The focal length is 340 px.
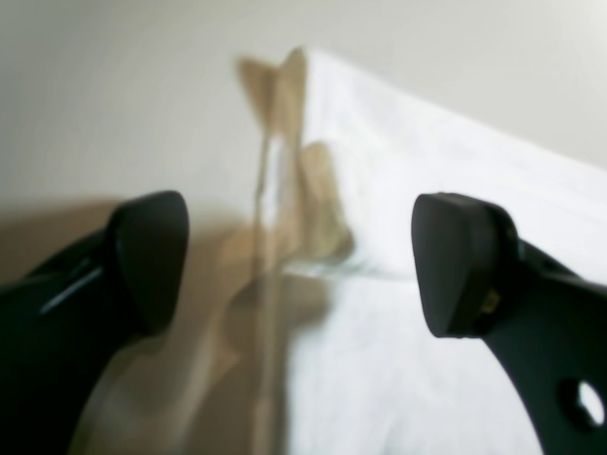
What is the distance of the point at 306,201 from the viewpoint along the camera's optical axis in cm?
15.6

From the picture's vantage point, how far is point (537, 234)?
222 mm

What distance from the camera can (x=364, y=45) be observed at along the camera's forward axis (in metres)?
0.21

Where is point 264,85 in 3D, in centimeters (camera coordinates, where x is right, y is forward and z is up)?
(-1.9, 16.8, 6.9)

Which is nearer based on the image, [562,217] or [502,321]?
[502,321]

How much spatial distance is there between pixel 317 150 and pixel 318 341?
0.09m

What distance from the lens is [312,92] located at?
6.97 inches

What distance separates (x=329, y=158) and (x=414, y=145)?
6.4 centimetres

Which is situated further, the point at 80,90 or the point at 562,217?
the point at 562,217

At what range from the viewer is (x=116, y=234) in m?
0.07

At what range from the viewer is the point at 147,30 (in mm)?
151

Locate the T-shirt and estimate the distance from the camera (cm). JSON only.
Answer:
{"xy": [434, 158], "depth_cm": 20.3}

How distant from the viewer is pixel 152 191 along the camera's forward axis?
0.431 feet

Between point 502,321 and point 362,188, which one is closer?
point 502,321

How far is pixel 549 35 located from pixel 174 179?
0.38m

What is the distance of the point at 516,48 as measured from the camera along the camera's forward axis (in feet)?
0.94

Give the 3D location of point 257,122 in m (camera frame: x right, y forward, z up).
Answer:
(-0.021, 0.160, 0.048)

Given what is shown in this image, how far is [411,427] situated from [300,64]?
18.1 cm
